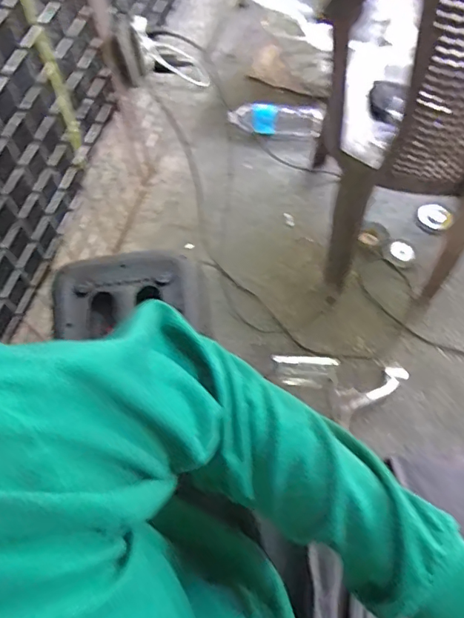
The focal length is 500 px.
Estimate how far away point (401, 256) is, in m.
1.239
